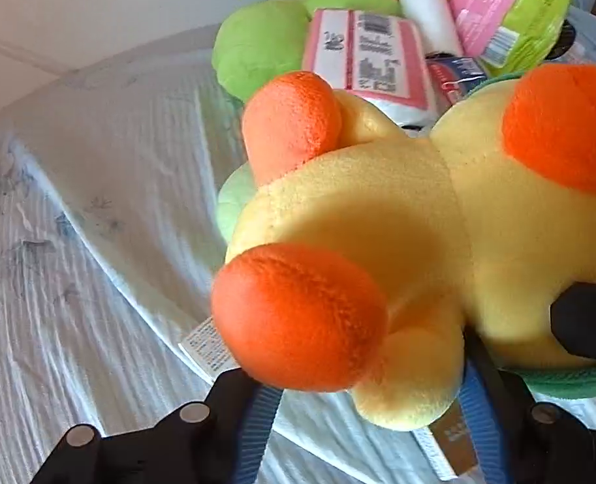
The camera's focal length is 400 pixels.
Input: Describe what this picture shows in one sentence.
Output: A yellow and orange plush toy is between the dark fingers of a gripper, above a pale, wrinkled cloth with a green soft object and some packages behind it.
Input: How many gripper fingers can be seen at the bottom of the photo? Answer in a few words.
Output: Two gripper fingers
Input: Who's farther from the camera here, the point at column 527, row 416 or the point located at column 42, row 347? Answer in JSON.
Output: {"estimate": "point located at column 42, row 347"}
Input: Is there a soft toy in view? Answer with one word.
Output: Yes
